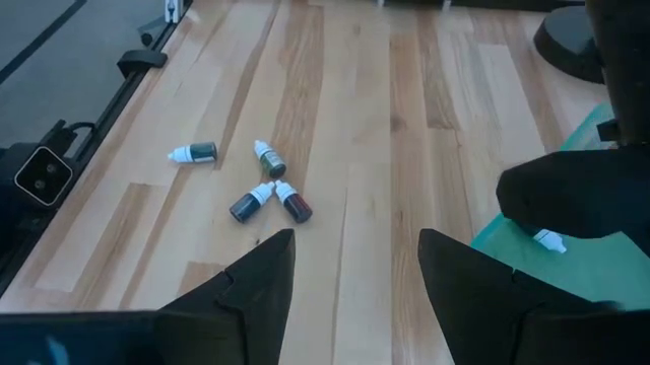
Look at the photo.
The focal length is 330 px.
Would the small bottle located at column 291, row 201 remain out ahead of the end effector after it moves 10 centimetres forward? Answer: yes
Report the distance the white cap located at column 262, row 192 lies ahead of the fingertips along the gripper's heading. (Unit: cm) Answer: 19.5 centimetres
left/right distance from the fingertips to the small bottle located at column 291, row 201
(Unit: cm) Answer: left: 4.3 centimetres
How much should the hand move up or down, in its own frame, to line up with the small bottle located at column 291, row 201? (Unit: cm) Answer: down: 6.6 centimetres
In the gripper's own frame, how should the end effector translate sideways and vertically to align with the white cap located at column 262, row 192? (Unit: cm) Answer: left: 7.1 centimetres, then down: 6.1 centimetres
